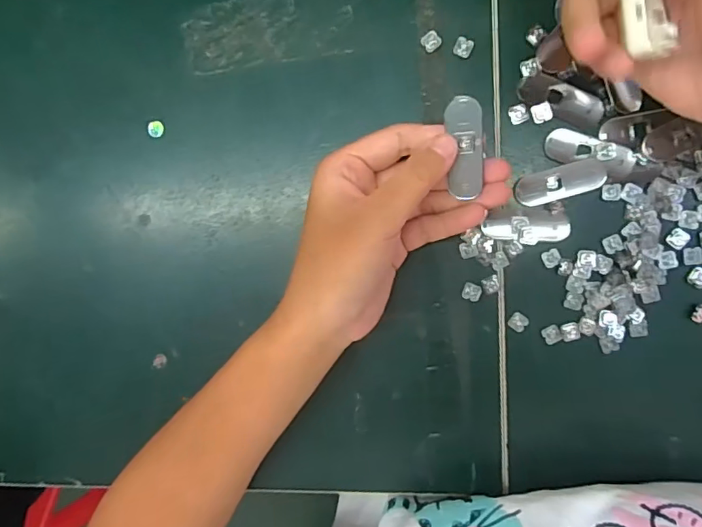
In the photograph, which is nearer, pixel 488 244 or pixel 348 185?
pixel 348 185

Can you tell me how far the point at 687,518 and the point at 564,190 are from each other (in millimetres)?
181

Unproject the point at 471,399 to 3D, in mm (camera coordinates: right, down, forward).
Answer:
(76, 85, 309)

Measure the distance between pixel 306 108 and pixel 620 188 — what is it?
0.628 feet

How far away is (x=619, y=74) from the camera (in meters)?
0.204

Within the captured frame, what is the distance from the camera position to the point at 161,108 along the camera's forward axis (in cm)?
31.8

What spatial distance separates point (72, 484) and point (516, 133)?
1.250 feet

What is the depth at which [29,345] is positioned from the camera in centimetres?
35.0

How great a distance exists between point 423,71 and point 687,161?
15.8 cm

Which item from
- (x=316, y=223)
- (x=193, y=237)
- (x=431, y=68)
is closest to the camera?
(x=316, y=223)

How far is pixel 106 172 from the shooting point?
12.95 inches

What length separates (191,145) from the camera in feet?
1.046

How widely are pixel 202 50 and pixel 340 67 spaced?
0.089 metres

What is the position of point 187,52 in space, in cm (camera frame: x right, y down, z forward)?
(-10.3, -13.3, 31.1)

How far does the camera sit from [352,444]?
12.59 inches

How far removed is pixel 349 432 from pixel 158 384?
0.133m

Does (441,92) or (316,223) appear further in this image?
(441,92)

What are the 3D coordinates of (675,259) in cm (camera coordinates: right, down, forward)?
(18.7, -0.2, 28.5)

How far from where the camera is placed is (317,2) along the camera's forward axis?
0.298 m

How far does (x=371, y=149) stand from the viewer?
0.253 m

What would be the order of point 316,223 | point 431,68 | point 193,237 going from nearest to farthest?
point 316,223 < point 431,68 < point 193,237

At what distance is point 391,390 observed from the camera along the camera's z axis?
318 millimetres

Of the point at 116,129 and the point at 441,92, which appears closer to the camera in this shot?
the point at 441,92
